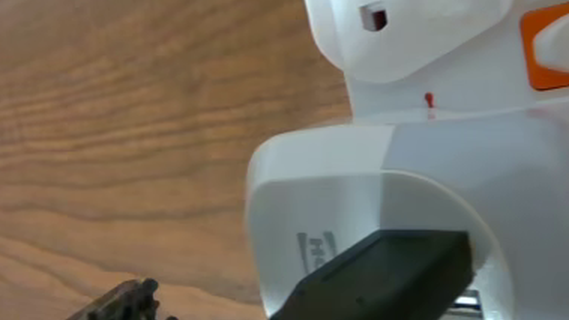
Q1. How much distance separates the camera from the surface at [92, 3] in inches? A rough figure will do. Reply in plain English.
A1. The surface at [92, 3] is at a depth of 8 inches.

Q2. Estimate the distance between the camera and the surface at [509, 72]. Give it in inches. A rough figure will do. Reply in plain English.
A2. The picture puts the surface at [509, 72] at a depth of 4 inches.

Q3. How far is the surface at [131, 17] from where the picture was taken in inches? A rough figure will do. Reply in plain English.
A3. In this image, the depth of the surface at [131, 17] is roughly 8 inches.

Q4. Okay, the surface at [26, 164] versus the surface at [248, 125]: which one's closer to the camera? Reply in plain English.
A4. Of the surface at [26, 164] and the surface at [248, 125], the one in front from the camera's view is the surface at [248, 125].

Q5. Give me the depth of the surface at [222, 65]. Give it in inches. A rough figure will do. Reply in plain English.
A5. The camera depth at the surface at [222, 65] is 7 inches.

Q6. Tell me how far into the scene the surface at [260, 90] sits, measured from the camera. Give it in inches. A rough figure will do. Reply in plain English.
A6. Looking through the camera, the surface at [260, 90] is about 7 inches away.

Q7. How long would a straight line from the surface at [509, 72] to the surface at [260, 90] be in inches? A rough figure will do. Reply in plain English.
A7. Between the surface at [509, 72] and the surface at [260, 90], the distance is 4 inches.

